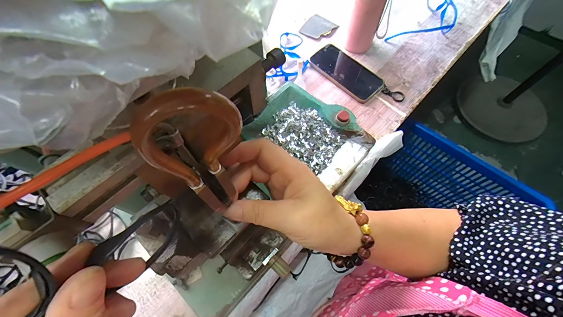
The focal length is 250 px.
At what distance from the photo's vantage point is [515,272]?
22.2 centimetres

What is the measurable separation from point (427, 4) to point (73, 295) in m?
0.811

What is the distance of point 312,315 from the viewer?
0.430m

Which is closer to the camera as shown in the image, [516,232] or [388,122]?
[516,232]

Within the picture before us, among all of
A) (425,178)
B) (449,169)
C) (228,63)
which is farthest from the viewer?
(425,178)

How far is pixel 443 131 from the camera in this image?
1377 mm

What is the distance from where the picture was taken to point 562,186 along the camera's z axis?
1.271 metres

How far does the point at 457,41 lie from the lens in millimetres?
590

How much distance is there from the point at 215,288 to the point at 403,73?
1.810 feet

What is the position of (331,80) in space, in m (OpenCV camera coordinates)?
(0.107, -0.168, 0.537)

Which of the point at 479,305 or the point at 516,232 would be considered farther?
the point at 516,232

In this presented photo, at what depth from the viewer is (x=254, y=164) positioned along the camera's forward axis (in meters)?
0.229

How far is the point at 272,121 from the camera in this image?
1.404 feet

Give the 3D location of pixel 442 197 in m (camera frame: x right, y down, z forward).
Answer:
(0.705, 0.171, 1.092)

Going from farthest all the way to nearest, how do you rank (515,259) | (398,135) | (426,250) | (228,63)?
1. (398,135)
2. (426,250)
3. (515,259)
4. (228,63)

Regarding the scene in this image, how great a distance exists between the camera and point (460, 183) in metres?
0.957

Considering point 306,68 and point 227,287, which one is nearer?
point 227,287

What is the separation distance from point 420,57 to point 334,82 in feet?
0.710

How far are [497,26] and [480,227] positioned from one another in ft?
2.427

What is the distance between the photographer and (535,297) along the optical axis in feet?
0.587

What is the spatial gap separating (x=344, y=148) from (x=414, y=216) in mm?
152

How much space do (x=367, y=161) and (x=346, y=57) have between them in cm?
25.1

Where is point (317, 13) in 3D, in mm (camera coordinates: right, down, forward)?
(91, -369, 637)
